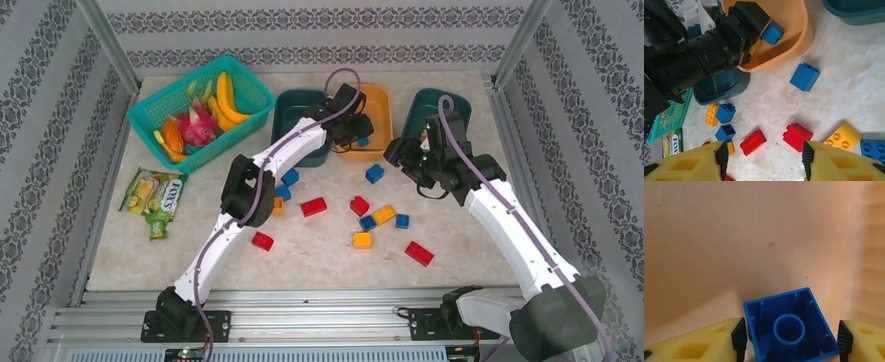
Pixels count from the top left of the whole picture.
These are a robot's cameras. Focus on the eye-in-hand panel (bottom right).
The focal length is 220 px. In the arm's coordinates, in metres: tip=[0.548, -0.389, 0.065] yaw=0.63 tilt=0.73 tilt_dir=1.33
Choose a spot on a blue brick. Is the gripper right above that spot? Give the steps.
Blue brick: pixel (783, 329)
Where the gripper would land: (789, 328)
Offset right in the picture ≈ 0.000 m
Offset up in the picture ≈ -0.002 m
Picture right, in the arm's axes = (cos(yaw), sin(yaw)) = (cos(0.63), sin(0.63)) = (0.808, 0.589)
Picture up, in the arm's axes = (-sin(yaw), cos(yaw)) = (-0.589, 0.808)
Move = offset right * picture right + offset up * picture up = 0.000 * (0.808, 0.589) + (-0.002) * (-0.589, 0.808) = (0.001, -0.002) m
Target = tip + move = (0.548, -0.389) + (0.001, -0.002) = (0.549, -0.391) m
Length of the move = sqrt(0.001^2 + (-0.002)^2) = 0.002 m
Lined up (within 0.02 m)? 0.002 < 0.02, so yes
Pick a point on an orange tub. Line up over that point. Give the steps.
Orange tub: pixel (728, 215)
Where the gripper would land: (789, 328)
Offset right in the picture ≈ -0.017 m
Offset up in the picture ≈ 0.052 m
Picture right, in the arm's axes = (cos(yaw), sin(yaw)) = (cos(0.63), sin(0.63)) = (0.808, 0.589)
Picture up, in the arm's axes = (-sin(yaw), cos(yaw)) = (-0.589, 0.808)
Move = offset right * picture right + offset up * picture up = -0.017 * (0.808, 0.589) + 0.052 * (-0.589, 0.808) = (-0.044, 0.032) m
Target = tip + move = (0.548, -0.389) + (-0.044, 0.032) = (0.504, -0.357) m
Length of the move = sqrt((-0.044)^2 + 0.032^2) = 0.054 m
Lined up already (within 0.02 m)? 0.054 >= 0.02, so no
